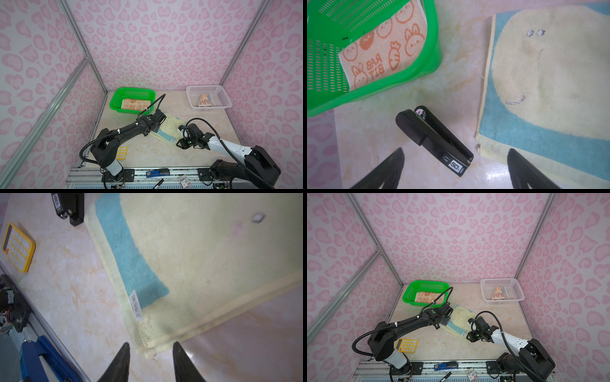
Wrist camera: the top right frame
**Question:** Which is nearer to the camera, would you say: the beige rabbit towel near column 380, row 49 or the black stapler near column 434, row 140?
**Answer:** The black stapler

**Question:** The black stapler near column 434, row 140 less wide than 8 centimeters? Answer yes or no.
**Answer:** Yes

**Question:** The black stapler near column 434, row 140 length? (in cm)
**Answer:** ~13.8 centimeters

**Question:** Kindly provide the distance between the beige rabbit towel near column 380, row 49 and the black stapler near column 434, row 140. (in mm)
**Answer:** ~227 millimeters

